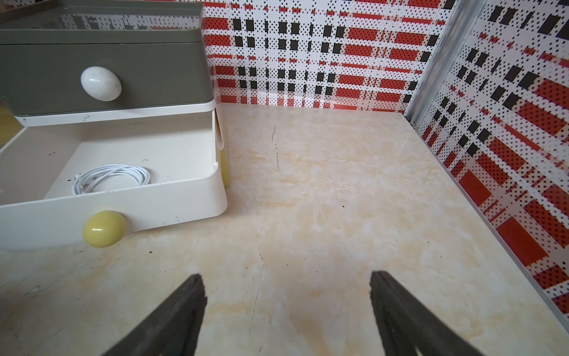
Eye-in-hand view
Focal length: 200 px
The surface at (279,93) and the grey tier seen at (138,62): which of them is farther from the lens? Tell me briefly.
The surface at (279,93) is deeper.
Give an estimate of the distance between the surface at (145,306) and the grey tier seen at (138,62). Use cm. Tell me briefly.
Approximately 24.5 centimeters.
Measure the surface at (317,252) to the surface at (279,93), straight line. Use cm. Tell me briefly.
Around 45.2 centimeters.
